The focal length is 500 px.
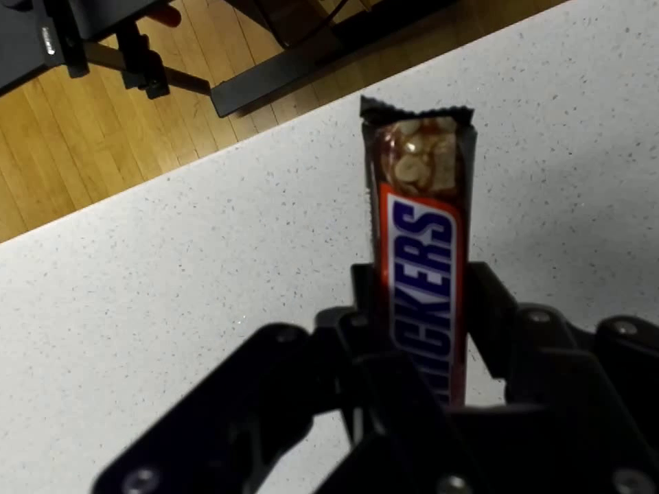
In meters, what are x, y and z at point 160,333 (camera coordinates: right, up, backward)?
(-0.147, -0.076, -0.438)

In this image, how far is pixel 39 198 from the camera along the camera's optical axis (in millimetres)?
1428

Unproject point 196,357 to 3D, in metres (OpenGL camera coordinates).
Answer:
(-0.115, -0.096, -0.436)

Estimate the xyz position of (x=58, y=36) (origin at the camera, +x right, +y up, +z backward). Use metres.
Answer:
(-0.197, 0.153, -0.361)

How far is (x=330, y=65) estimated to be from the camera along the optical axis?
3.757 ft

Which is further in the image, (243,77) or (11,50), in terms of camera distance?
(243,77)

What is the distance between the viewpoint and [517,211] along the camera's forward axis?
1.176ft

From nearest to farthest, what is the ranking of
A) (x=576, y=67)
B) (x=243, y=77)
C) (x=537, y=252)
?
(x=576, y=67) < (x=537, y=252) < (x=243, y=77)

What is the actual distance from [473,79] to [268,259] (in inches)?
8.02

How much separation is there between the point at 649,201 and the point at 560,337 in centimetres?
28.5

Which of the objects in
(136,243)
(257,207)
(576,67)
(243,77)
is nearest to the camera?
(576,67)

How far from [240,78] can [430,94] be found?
2.972 ft

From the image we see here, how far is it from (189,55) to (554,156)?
3.771ft

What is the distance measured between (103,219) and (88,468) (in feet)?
0.814

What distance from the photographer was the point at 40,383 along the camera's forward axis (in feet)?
1.555

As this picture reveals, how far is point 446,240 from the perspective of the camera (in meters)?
0.144

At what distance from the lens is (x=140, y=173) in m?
1.358

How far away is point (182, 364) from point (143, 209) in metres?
0.139

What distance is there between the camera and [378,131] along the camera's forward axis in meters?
0.142

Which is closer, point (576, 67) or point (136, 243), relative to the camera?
point (576, 67)

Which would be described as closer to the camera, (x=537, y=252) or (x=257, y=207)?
(x=537, y=252)

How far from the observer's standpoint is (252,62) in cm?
124.9

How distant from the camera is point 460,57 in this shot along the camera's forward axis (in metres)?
0.344
